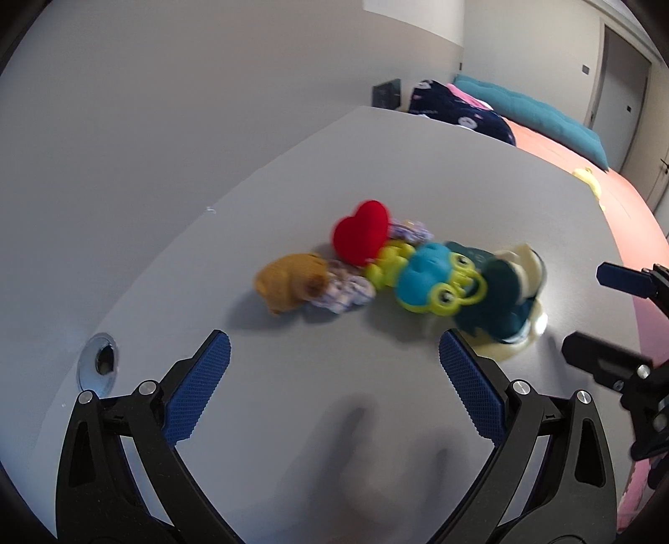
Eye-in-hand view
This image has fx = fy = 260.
Q1. Camera distance of the navy blanket, in cm?
A1. Approx. 52.2 cm

Q2. what is distance of the red heart plush to the camera
Answer in cm.
A2. Approx. 17.4 cm

Q3. Tell me the distance from the viewpoint to the grey table seen at (376, 160). Answer in cm.
A3. Approx. 29.9 cm

Q4. From this vantage point, how far off is the grey wall seen at (167, 104), in cm?
A4. Approx. 15.3 cm

